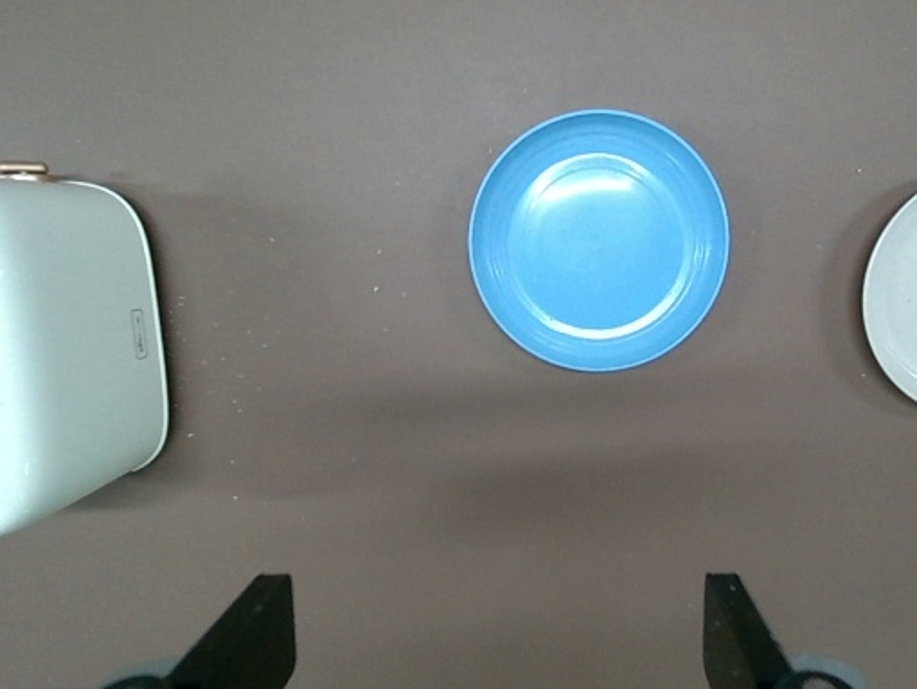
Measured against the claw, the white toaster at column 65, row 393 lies left.
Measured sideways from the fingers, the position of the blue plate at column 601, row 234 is 54 mm to the right.
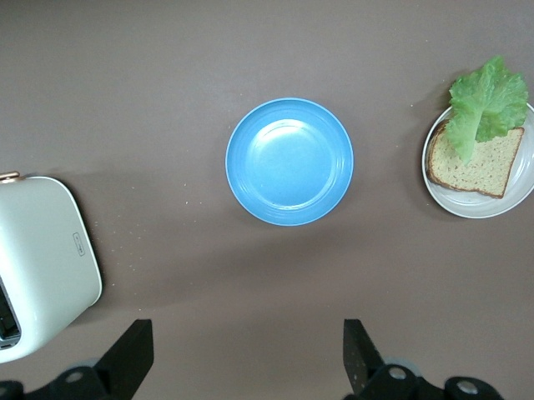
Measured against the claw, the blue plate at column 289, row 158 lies right.
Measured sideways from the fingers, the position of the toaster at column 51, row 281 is 282 mm to the left.
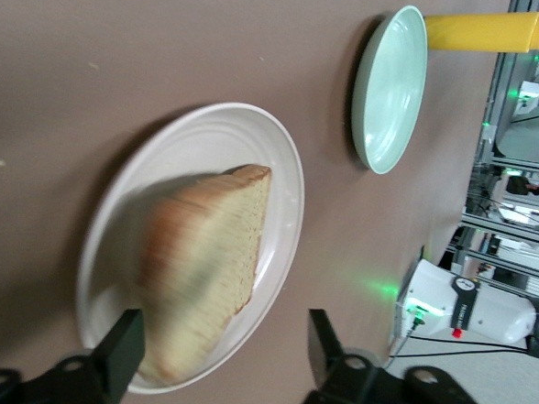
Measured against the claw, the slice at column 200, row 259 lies left.
